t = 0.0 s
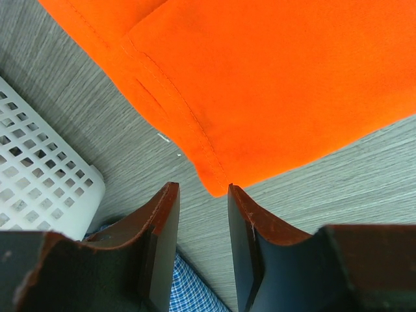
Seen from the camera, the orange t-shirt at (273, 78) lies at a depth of 13.7 cm.
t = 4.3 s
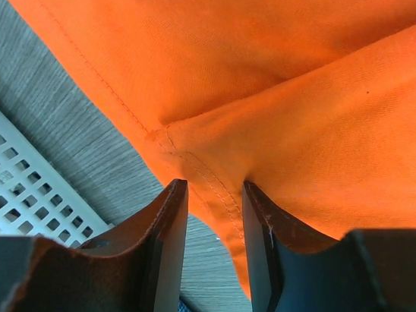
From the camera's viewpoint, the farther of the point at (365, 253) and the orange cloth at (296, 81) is the orange cloth at (296, 81).
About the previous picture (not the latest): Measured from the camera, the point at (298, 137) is 14.9 cm away.
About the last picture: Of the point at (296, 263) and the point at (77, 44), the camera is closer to the point at (296, 263).
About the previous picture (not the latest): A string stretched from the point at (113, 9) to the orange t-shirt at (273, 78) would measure 10.2 cm.
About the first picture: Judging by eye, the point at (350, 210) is 17.5 cm from the camera.
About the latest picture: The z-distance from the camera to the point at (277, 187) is 13.5 cm.
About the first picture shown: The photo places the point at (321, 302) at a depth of 3.8 cm.
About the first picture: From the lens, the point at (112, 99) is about 19.1 cm away.
